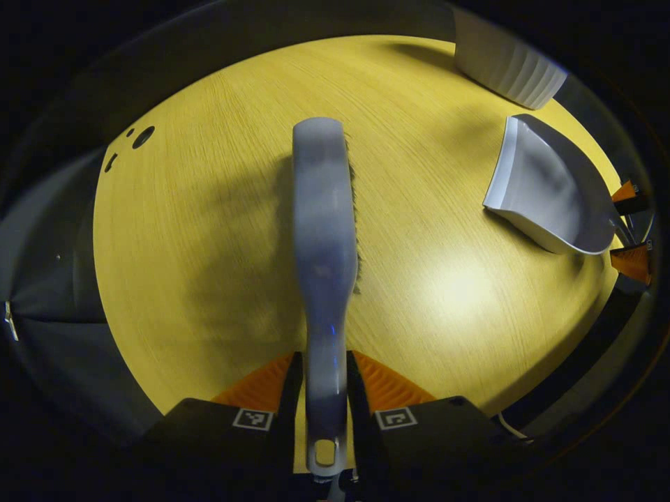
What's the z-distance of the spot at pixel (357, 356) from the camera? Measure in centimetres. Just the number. 12.5
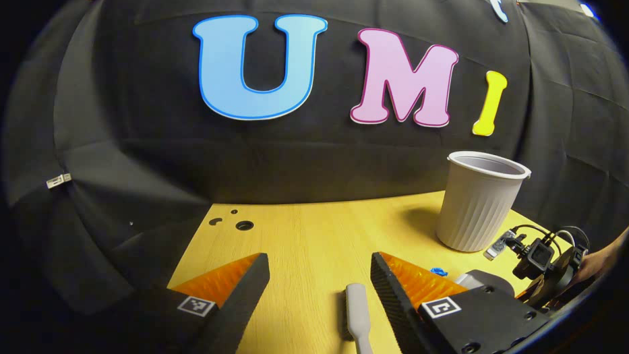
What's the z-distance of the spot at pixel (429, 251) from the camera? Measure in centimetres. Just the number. 46.1
